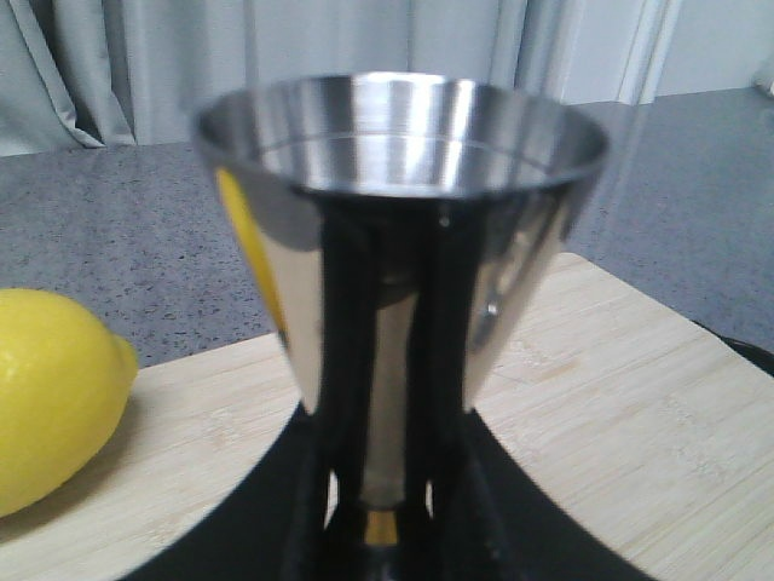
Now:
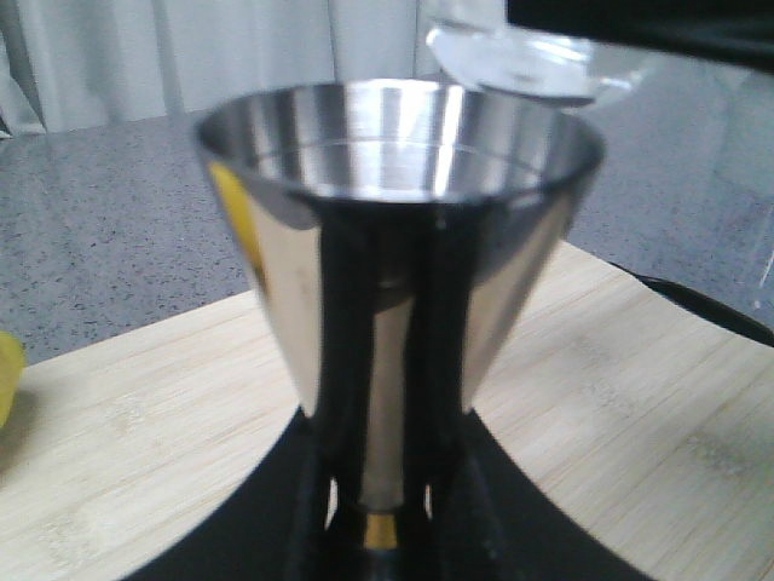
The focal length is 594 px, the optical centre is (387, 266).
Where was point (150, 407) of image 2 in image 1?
[244, 424]
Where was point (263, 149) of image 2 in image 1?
moved
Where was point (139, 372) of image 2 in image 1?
[233, 388]
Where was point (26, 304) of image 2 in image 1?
[120, 310]
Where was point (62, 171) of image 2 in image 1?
[151, 182]
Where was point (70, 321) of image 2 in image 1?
[161, 330]
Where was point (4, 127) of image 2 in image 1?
[98, 137]
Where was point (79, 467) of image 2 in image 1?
[179, 477]
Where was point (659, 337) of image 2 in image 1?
[748, 403]
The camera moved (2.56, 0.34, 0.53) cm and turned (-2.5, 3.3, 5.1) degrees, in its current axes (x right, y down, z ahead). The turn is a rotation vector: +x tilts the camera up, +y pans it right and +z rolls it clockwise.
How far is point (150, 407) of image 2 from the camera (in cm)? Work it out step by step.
Same point in image 1: (244, 424)
Lens distortion: small
With the camera's turn undone = (244, 424) rotated by (2.5, -3.3, -5.1) degrees = (223, 412)
Shift in x = 223 − 150 = 73 px
Pixels from centre = 223 − 387 = -164 px
Depth = (focal length × move right − pixels from centre × move ahead) ÷ shift = (594 × 2.56 − (-164) × 0.53) ÷ 73 = (1520.64 − (-86.92)) ÷ 73 = 1607.56 ÷ 73 = 22.0 cm
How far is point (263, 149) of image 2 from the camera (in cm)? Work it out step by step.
Same point in image 1: it moved, so can't triangulate
Depth ≈ 8.9 cm
